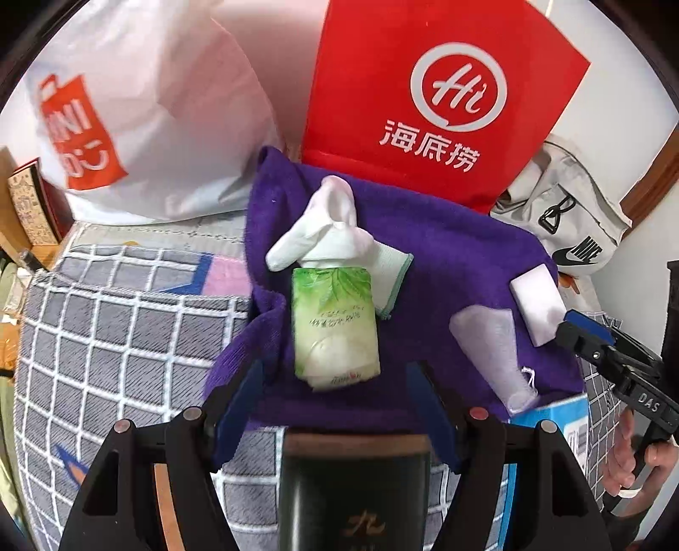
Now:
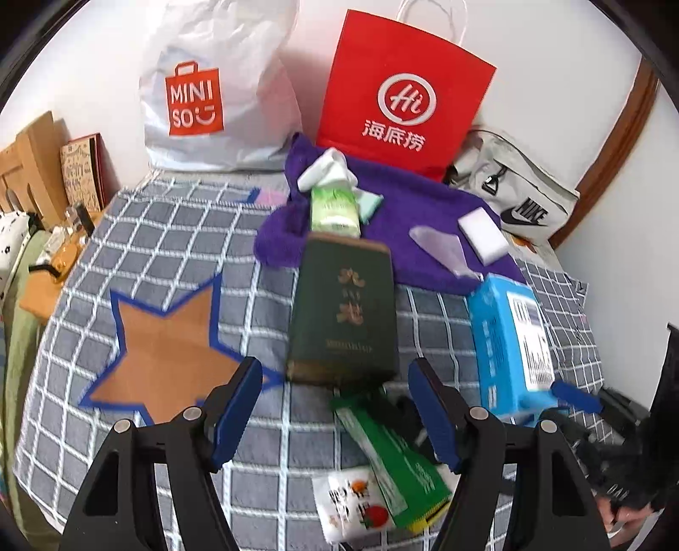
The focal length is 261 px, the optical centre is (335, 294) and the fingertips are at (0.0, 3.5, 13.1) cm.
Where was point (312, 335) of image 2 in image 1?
out of view
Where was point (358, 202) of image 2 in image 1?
[374, 283]
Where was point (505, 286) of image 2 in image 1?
[565, 416]
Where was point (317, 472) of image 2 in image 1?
out of view
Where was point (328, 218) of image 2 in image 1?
[324, 346]
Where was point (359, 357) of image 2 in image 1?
out of view
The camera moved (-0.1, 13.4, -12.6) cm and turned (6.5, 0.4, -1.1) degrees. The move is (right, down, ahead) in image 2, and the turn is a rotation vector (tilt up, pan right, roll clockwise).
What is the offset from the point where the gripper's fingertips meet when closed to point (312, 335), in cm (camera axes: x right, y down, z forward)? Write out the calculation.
Same point in image 1: out of view, so can't triangulate
Depth: about 16.9 cm
Right of the camera = (x - centre x) * depth / focal length = (312 - 335) * 16.9 / 261 = -1.5 cm
Down from the camera = (y - centre y) * depth / focal length = (335 - 294) * 16.9 / 261 = 2.7 cm
From the fingertips = (right, down, depth) - fingertips = (-1.5, 2.7, 16.9) - (0.0, 3.5, 13.1) = (-1.5, -0.8, 3.8) cm
Between the fingers? no
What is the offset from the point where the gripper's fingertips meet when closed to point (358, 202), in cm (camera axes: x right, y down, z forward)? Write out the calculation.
Same point in image 1: (374, 283)
Lens distortion: small
With the camera's turn undone = (374, 283) rotated by (-6.5, -0.4, 1.1) degrees = (372, 313)
Shift in y = 313 - 202 = 111 px
Pixels from centre = 313 - 294 = 19 px
Depth = (focal length * move down - pixels from centre * move ahead) / shift = (261 * 13.4 - 19 * (-12.6)) / 111 = (3497.4 - (-239.4)) / 111 = 3736.8 / 111 = 33.7 cm
Right of the camera: about 3.2 cm
Down from the camera: about -12.4 cm
From the fingertips = (right, down, depth) - fingertips = (3.2, -12.4, 33.7) - (0.0, 3.5, 13.1) = (3.2, -15.9, 20.6) cm
Between the fingers? no
